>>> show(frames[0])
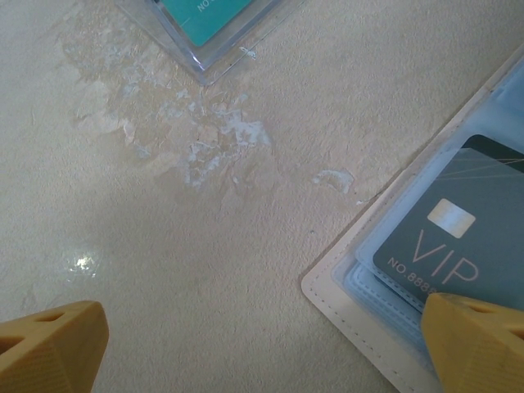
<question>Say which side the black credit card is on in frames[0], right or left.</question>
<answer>Right.</answer>
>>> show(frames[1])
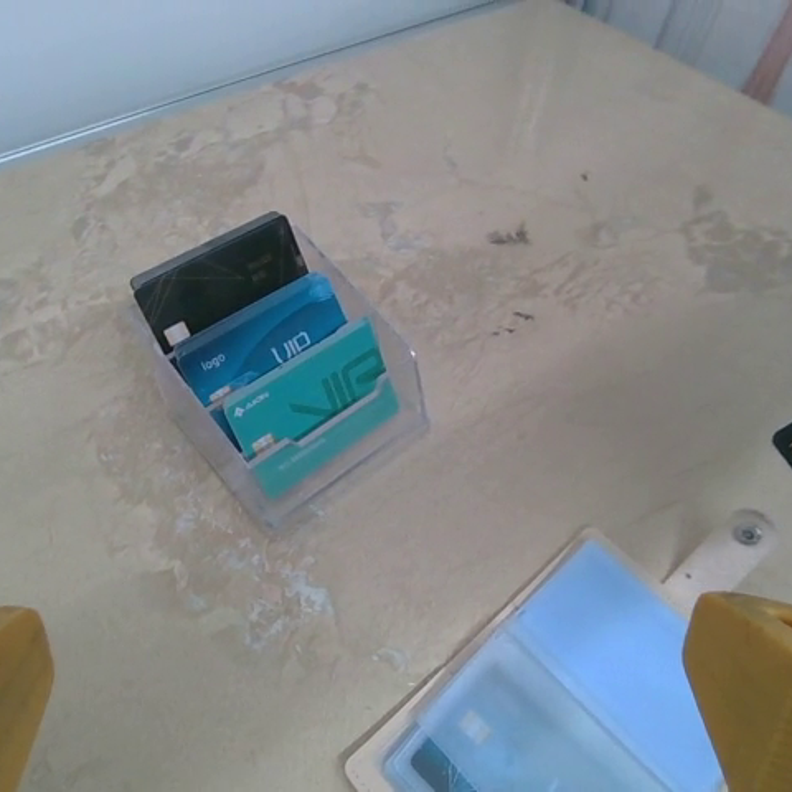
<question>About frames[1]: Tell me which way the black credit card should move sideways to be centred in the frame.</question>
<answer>Right.</answer>
